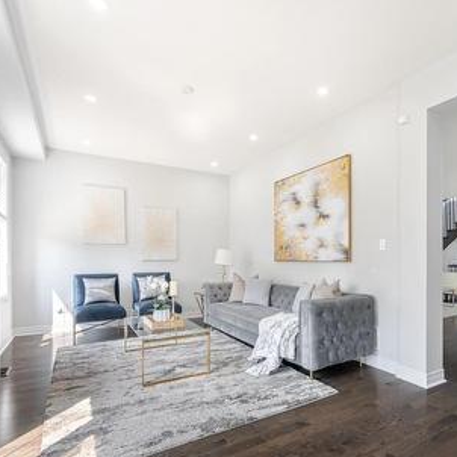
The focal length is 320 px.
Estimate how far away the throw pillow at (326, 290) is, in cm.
356.4
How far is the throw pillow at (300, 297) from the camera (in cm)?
388.9
